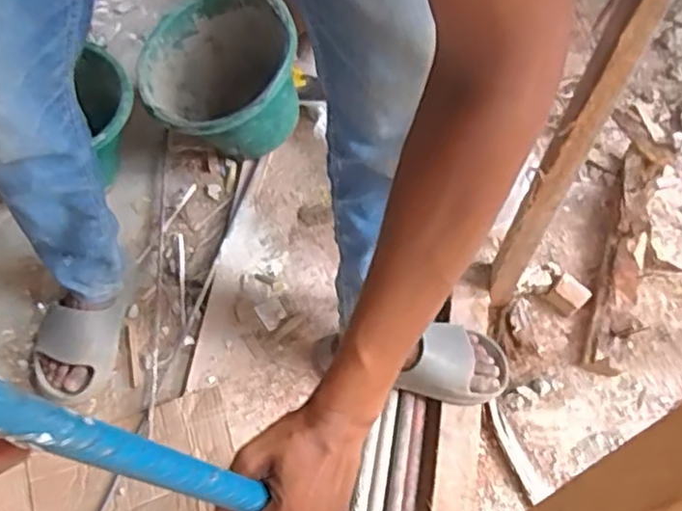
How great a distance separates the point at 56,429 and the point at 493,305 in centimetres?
86.4

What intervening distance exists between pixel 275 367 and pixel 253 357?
0.127 ft

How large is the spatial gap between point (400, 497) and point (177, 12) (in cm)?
87.6

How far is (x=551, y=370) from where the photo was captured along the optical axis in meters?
1.03

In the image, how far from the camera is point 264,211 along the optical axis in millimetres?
1165

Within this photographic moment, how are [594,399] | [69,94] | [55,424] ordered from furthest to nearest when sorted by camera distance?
[594,399] → [69,94] → [55,424]

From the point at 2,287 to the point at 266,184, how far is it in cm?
47.2

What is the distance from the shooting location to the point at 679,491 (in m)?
0.34

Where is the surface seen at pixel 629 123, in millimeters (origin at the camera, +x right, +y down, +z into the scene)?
(539, -236, 1284)

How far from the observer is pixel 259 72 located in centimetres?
113.5

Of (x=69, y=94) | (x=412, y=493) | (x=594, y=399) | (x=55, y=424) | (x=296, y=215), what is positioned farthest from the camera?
(x=296, y=215)

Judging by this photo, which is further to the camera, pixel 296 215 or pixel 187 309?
pixel 296 215

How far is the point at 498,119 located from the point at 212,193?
90.1 centimetres

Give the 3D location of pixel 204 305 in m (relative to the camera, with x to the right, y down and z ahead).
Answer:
(-0.222, 0.085, 1.054)

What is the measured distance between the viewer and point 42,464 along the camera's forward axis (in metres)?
0.91

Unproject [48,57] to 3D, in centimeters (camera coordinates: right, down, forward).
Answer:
(-26.9, -17.7, 63.1)

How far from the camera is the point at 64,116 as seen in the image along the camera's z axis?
694mm

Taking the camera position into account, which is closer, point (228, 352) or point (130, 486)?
point (130, 486)

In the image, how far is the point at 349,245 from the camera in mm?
786

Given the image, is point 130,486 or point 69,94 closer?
point 69,94

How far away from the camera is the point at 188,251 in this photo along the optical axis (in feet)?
3.68

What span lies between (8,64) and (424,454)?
69.8cm

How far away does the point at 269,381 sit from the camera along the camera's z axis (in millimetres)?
990
